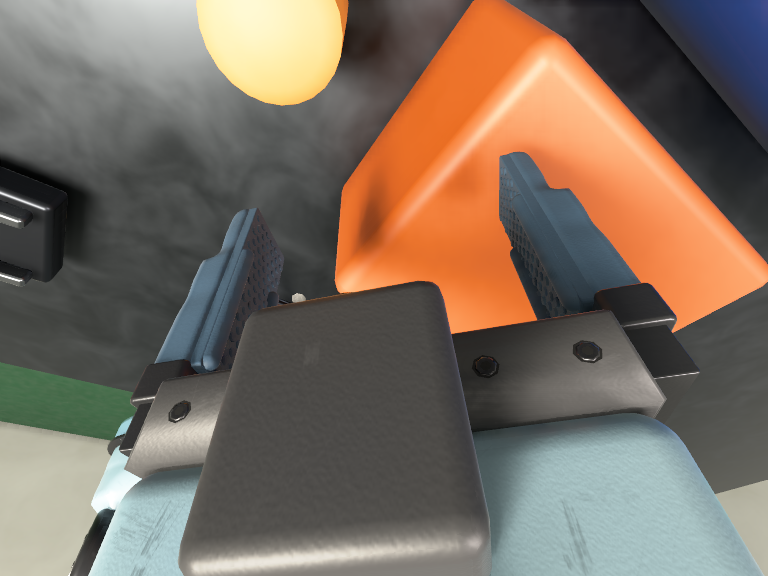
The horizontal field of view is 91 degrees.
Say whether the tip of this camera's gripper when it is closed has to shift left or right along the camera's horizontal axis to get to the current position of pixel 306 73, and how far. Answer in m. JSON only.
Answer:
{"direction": "left", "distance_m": 0.033}

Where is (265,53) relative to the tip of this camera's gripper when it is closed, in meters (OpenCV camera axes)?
(-0.050, -0.069, 0.006)

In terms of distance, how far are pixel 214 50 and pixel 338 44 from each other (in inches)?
2.10

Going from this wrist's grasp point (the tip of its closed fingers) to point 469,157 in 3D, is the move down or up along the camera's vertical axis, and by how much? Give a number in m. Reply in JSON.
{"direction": "up", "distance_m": 0.025}

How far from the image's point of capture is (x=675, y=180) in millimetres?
174

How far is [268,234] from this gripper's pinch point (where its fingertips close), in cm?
4.7

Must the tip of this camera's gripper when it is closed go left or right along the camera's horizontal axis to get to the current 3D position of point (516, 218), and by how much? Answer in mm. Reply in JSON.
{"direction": "right", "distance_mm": 46}

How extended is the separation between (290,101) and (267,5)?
0.04m

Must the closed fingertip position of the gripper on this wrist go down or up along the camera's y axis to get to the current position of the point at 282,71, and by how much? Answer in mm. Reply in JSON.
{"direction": "up", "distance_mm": 64}

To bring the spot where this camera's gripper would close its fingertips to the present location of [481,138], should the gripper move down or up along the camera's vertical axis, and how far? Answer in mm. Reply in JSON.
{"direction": "up", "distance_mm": 31}

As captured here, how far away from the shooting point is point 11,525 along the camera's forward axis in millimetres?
2043

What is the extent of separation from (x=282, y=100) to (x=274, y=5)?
0.122 feet

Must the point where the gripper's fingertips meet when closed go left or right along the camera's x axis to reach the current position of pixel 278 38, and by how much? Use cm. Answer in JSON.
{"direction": "left", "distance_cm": 4.3}

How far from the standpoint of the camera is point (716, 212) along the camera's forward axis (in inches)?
7.55

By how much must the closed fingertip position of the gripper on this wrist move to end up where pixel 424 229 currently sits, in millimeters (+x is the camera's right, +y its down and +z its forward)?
(21, 2, 32)

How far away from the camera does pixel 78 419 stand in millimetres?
2293

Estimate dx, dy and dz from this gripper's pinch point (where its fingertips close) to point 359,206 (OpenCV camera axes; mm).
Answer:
(-14, -20, 81)

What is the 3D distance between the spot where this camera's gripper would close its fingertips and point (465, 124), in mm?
52

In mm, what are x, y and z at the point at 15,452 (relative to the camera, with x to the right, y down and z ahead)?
(-2179, 973, 2226)

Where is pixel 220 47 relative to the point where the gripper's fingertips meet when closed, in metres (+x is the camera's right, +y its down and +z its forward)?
(-0.068, -0.070, 0.003)
